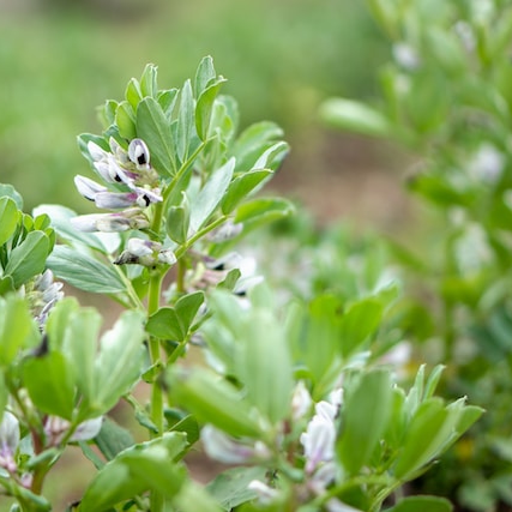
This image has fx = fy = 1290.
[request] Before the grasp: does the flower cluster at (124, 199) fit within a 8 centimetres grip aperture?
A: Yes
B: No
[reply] A
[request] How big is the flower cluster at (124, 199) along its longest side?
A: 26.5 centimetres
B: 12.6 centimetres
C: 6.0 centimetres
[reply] C
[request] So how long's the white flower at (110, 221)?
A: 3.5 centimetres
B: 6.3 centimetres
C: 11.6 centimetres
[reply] A
